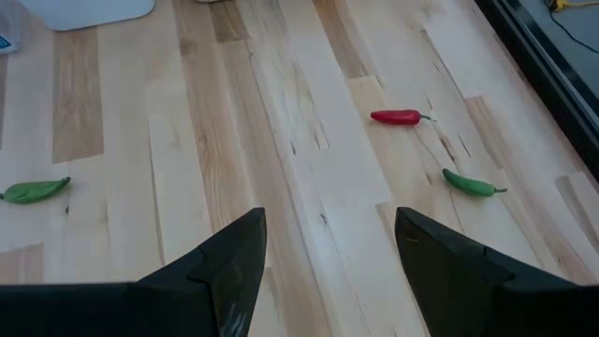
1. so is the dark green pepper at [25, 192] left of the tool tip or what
yes
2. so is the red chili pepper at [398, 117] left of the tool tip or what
no
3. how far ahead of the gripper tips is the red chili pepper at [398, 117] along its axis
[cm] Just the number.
22.7
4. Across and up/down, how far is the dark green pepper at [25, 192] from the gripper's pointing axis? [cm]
left: 25.6; down: 5.5
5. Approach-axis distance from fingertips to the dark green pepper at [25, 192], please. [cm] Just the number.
14.3
